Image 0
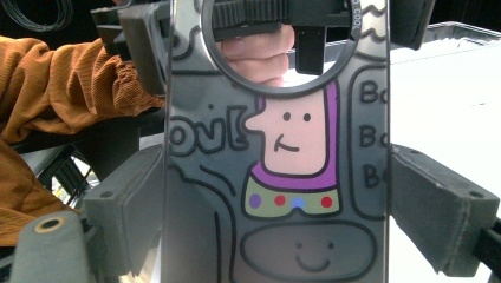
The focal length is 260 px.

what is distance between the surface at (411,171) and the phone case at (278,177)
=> 3.9 cm
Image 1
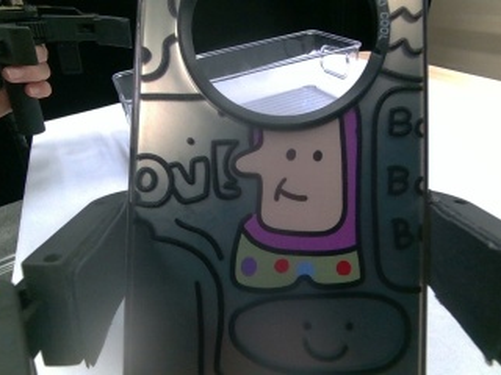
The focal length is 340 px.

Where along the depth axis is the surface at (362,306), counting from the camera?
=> 7.4 cm
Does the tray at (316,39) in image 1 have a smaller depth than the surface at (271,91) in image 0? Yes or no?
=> no
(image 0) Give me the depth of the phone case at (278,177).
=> 7.7 cm
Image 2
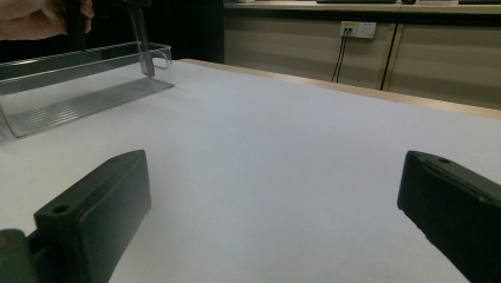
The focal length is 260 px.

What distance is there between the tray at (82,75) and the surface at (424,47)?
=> 144.9 cm
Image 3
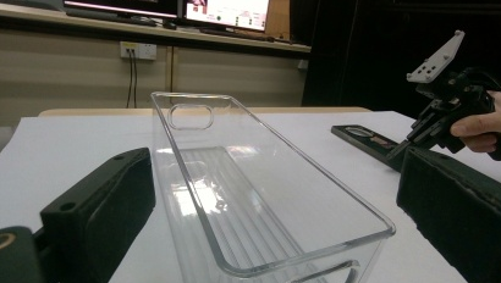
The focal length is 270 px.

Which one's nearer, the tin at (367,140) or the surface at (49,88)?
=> the tin at (367,140)
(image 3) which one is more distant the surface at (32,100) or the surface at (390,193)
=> the surface at (32,100)
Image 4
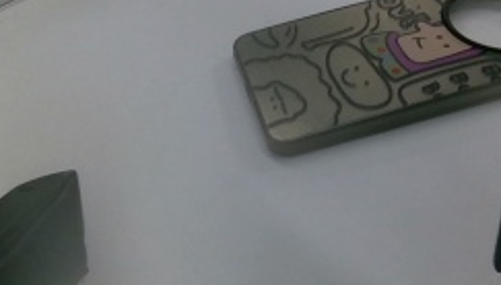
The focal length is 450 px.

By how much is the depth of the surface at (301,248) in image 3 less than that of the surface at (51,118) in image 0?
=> 12.9 cm
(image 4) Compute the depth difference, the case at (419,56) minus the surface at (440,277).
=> 5.3 cm
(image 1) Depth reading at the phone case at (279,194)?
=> 7.4 cm
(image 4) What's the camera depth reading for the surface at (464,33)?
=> 22.9 cm
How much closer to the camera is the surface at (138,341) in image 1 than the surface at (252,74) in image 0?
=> 8.1 cm
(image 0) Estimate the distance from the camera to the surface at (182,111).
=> 7.7 cm
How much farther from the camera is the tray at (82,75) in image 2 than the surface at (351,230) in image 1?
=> 27.8 cm
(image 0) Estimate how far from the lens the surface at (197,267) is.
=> 7.9 cm
